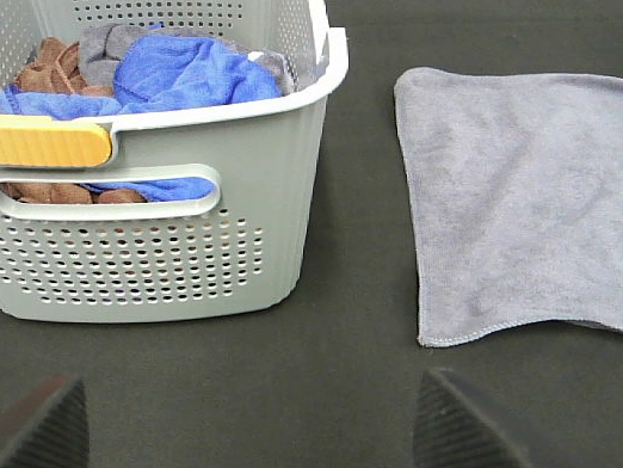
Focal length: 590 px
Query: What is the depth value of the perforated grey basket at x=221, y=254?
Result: 36.6 cm
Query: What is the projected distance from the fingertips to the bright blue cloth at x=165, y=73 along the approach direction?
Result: 41.9 cm
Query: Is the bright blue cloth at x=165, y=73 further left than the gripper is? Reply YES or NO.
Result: YES
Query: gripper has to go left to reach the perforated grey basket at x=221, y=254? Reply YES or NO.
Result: YES
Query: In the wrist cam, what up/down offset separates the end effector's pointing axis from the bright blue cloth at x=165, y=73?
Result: Up 4.2 cm
